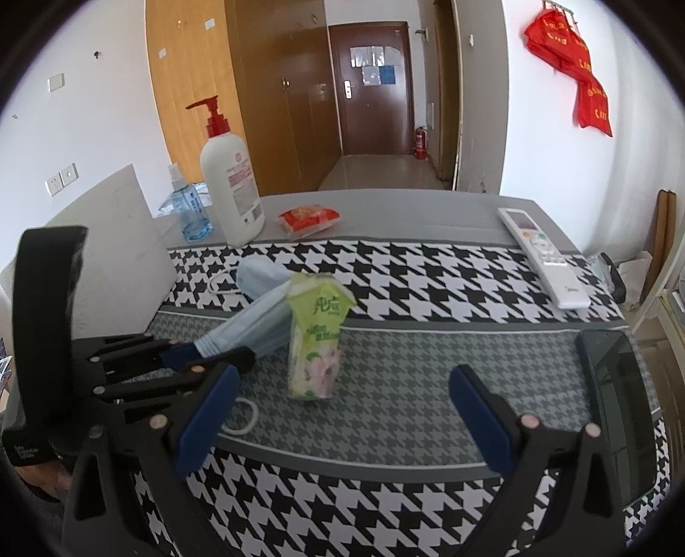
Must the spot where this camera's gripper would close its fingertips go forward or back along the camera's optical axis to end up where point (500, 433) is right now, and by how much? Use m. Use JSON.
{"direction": "back", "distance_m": 0.065}

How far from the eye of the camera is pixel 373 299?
22.8 centimetres

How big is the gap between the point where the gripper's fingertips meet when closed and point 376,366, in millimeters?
57

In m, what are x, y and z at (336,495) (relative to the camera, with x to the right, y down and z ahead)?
(-0.004, 0.115, 0.116)

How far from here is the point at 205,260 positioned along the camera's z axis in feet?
1.03

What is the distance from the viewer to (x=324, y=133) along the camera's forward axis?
2.52 meters

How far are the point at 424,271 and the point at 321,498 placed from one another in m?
0.21

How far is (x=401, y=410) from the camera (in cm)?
15.2

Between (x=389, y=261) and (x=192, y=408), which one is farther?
(x=389, y=261)

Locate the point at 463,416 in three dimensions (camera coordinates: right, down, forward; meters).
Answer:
(0.049, 0.051, 0.091)

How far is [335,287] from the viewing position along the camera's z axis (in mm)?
155

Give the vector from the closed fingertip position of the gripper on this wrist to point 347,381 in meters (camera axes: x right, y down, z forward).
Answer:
(0.002, 0.025, 0.044)

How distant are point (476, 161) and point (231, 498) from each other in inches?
67.99

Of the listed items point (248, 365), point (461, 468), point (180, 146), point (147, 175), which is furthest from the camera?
point (180, 146)

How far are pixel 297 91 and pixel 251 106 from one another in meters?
0.85

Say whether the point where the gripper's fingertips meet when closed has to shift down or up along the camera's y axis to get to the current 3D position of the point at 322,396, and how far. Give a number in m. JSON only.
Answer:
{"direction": "down", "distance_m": 0.024}

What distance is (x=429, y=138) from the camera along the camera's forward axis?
2.76 meters

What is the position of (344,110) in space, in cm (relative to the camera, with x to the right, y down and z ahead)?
(1.7, -246.1, 294.9)

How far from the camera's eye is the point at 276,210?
0.39 meters

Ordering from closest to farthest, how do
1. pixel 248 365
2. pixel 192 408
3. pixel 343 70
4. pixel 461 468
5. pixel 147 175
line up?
pixel 192 408 < pixel 461 468 < pixel 248 365 < pixel 147 175 < pixel 343 70

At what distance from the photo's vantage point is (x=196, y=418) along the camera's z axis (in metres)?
0.07

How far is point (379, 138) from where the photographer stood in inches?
124.98

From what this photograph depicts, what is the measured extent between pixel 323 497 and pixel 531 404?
14.9 centimetres

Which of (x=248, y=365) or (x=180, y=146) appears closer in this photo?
(x=248, y=365)

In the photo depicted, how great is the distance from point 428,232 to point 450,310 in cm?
12.9

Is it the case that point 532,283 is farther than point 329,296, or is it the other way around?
point 532,283

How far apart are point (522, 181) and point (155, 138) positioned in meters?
2.00
